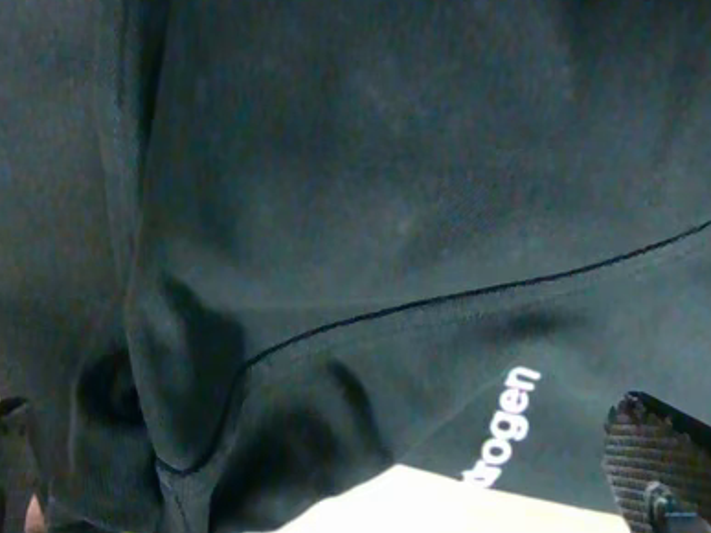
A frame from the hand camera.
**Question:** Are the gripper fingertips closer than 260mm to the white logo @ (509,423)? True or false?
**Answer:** True.

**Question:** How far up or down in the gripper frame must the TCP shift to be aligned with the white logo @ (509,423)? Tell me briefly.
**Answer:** The gripper should go 65mm down.

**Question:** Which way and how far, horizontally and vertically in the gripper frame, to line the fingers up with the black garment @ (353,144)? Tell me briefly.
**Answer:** It's 8mm to the right and 23mm up.

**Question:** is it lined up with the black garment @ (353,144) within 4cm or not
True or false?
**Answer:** True.

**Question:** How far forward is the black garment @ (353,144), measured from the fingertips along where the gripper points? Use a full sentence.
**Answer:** In the gripper's forward direction, the gap from the tips to the black garment @ (353,144) measures 70mm.

